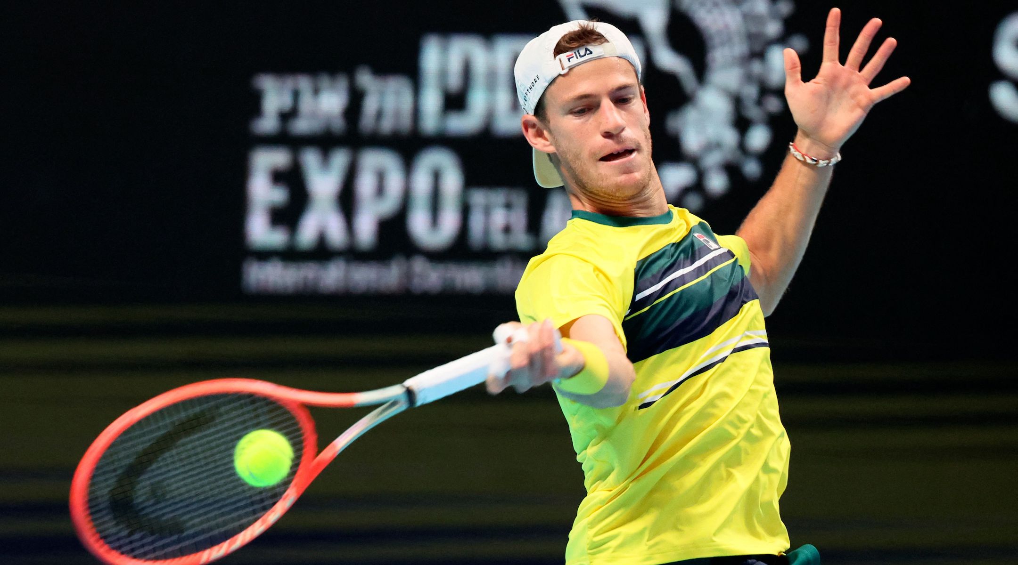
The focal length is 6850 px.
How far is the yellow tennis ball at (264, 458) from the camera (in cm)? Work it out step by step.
Opposite edges: (233, 457), (294, 457)
Real span ≈ 6.3 cm
Span in the image = 294 - 233 = 61 px
Depth = focal length × real span / span in the image = 6850 × 6.3 / 61 = 707.5 cm
